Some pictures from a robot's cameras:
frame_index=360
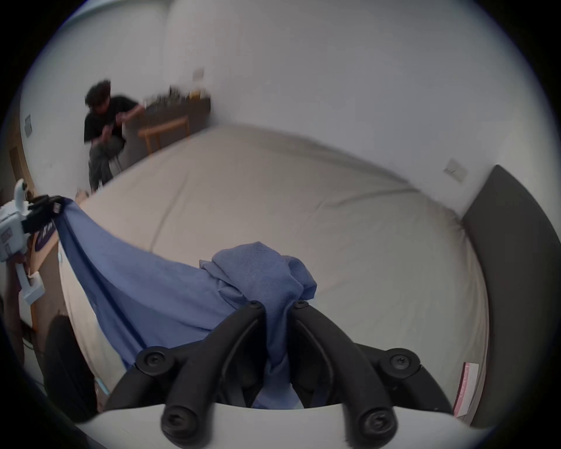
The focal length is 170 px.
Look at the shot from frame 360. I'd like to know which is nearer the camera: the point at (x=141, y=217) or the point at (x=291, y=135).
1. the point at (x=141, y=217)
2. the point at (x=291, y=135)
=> 1
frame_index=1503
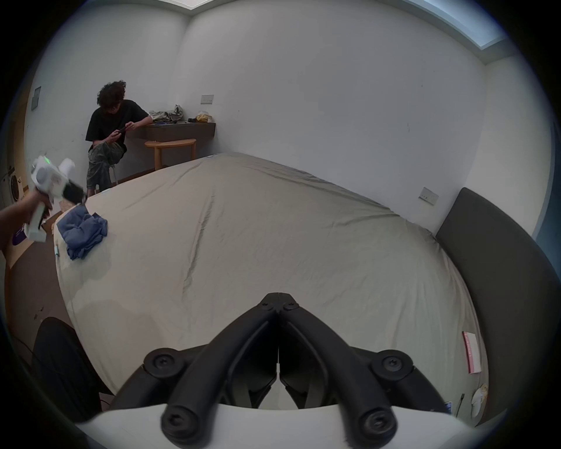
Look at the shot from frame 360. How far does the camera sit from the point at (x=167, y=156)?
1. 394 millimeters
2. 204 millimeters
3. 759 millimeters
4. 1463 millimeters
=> 3
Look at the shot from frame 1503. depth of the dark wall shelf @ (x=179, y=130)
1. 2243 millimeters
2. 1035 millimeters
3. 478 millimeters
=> 2
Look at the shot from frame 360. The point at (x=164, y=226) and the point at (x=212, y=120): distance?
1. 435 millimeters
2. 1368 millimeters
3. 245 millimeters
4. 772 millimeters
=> 2
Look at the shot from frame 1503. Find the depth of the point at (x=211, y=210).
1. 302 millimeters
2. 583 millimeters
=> 2
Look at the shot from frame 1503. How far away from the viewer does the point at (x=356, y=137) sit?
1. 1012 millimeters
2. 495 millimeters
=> 1
